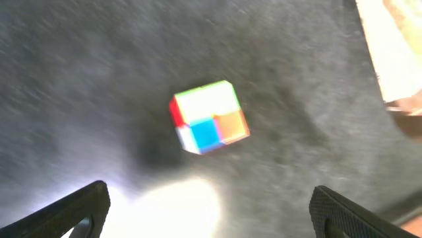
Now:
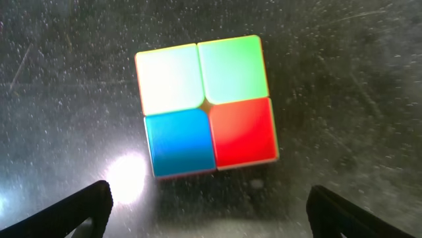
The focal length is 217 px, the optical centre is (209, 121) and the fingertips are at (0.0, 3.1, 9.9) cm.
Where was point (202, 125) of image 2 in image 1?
[214, 126]
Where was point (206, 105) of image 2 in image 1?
[216, 117]
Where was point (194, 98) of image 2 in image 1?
[209, 115]
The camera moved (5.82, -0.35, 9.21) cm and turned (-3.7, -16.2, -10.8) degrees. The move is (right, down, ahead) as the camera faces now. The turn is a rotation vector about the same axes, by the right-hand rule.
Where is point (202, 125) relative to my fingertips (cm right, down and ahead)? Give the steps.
Match in image 1: (214, 126)
Lens distortion: small
Corrected for the turn = (214, 126) rotated by (3.7, 16.2, 10.8) degrees = (277, 119)
Parallax in x = 277 − 202 = 75 px
Pixels from centre = 277 − 209 = 68 px
Depth = (focal length × move right − pixels from centre × move ahead) / parallax = (217 × 5.82 − 68 × 9.21) / 75 = (1262.94 − 626.28) / 75 = 636.66 / 75 = 8.5 cm
Right of the camera = (x − centre x) × depth / focal length = (202 − 209) × 8.5 / 217 = -0.3 cm
Down from the camera = (y − centre y) × depth / focal length = (125 − 121) × 8.5 / 217 = 0.2 cm
Offset = (right, down, depth) − fingertips = (-0.3, 0.2, 8.5) − (0.0, 3.1, 9.9) = (-0.3, -2.9, -1.4) cm
Between the fingers? no
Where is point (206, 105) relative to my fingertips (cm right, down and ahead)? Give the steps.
Match in image 1: (216, 117)
Lens distortion: small
Corrected for the turn = (216, 117) rotated by (3.7, 16.2, 10.8) degrees = (282, 110)
Parallax in x = 282 − 206 = 76 px
Pixels from centre = 282 − 209 = 73 px
Depth = (focal length × move right − pixels from centre × move ahead) / parallax = (217 × 5.82 − 73 × 9.21) / 76 = (1262.94 − 672.33) / 76 = 590.61 / 76 = 7.8 cm
Right of the camera = (x − centre x) × depth / focal length = (206 − 209) × 7.8 / 217 = -0.1 cm
Down from the camera = (y − centre y) × depth / focal length = (105 − 121) × 7.8 / 217 = -0.6 cm
Offset = (right, down, depth) − fingertips = (-0.1, -0.6, 7.8) − (0.0, 3.1, 9.9) = (-0.1, -3.7, -2.1) cm
Between the fingers? no
